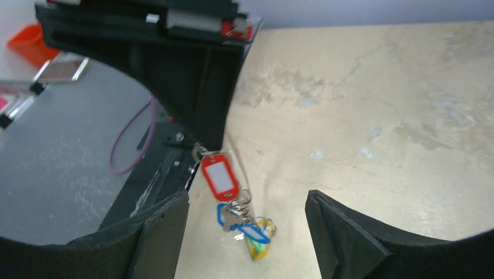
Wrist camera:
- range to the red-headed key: 19.4 centimetres
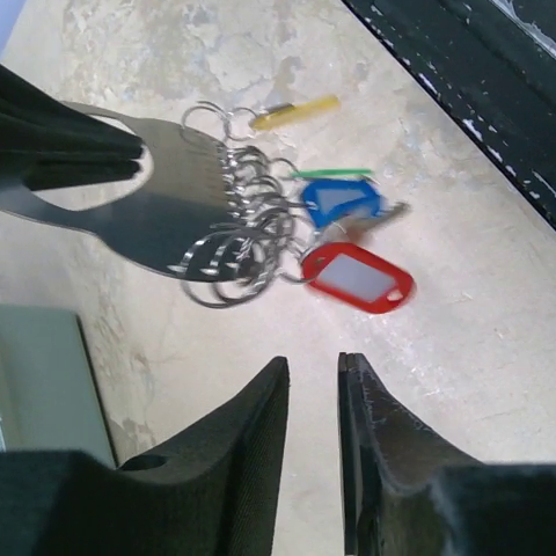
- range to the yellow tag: 38.5 centimetres
